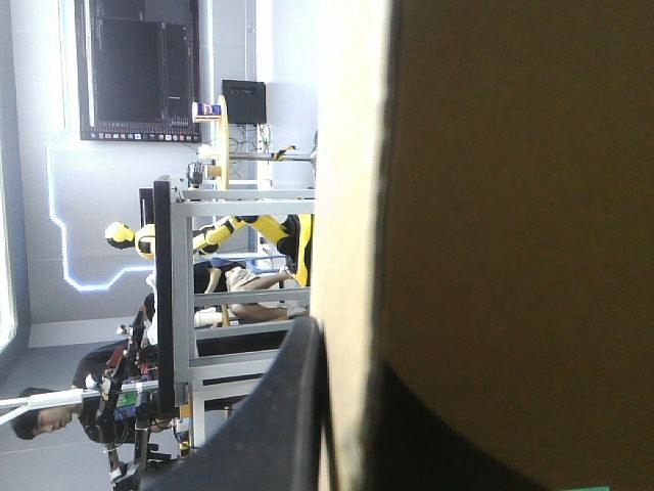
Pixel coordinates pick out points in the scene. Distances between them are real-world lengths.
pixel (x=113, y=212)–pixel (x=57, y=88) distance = 133.1 cm
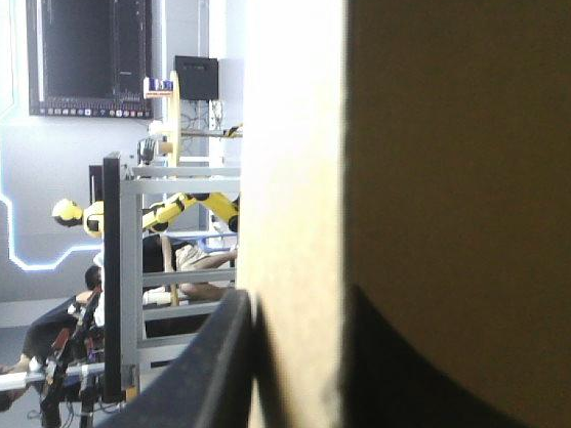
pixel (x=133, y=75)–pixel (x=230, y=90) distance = 104.3 cm
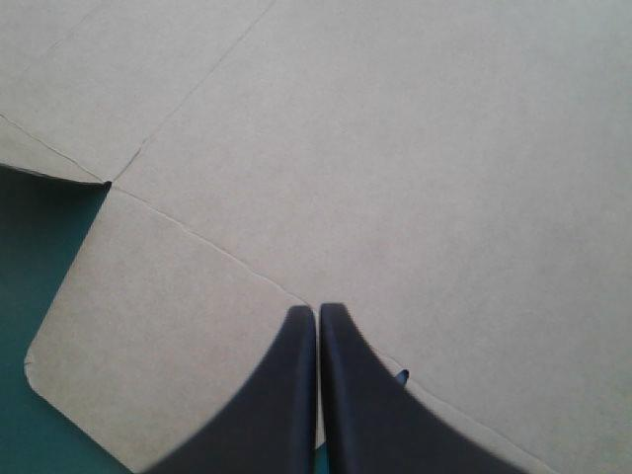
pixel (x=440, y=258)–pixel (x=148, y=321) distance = 14.7 cm
